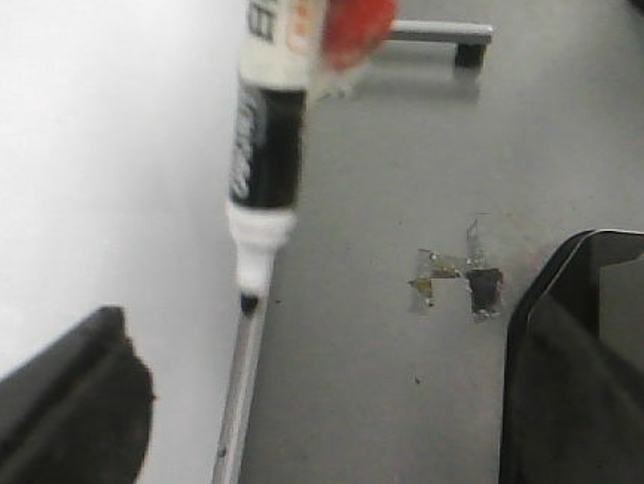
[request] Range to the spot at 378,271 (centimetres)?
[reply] Approx. 108.9 cm.
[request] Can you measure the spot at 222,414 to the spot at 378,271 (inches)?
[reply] Approx. 27.5 in.
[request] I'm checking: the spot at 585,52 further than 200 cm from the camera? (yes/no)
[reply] No.
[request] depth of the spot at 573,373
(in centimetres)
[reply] Approx. 9.5 cm.
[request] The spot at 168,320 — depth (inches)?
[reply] Approx. 15.0 in.
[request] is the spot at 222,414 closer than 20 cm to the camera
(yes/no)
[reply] No.
